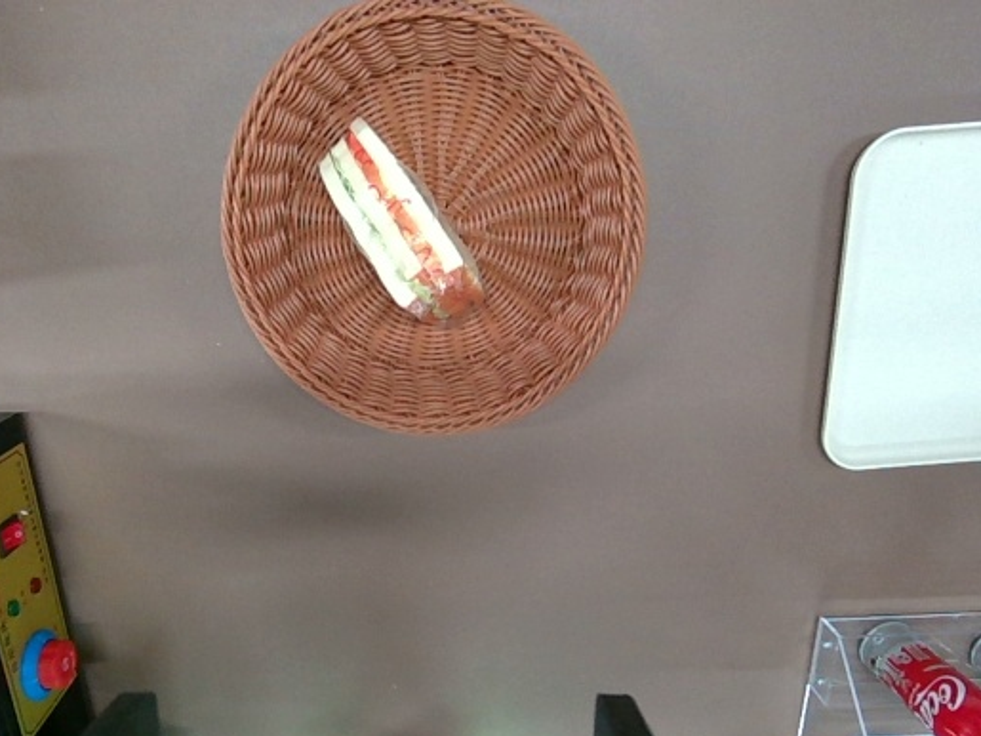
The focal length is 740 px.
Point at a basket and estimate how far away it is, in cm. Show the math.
Position in the image: (480, 96)
Endpoints: (223, 216), (642, 216)
Span in the image = 642 - 223 = 419 px
True span: about 28.7 cm
Distance from the camera = focal length * true span / span in the image = 740 * 28.7 / 419 = 50.7 cm
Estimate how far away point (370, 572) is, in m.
0.668
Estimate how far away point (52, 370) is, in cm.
59.9
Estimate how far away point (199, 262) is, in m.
0.569
